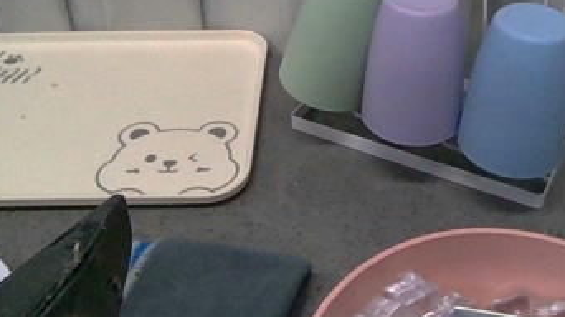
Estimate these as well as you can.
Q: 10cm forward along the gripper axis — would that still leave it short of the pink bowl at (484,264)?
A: yes
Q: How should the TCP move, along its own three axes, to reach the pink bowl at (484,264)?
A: right: 74mm, down: 203mm and forward: 180mm
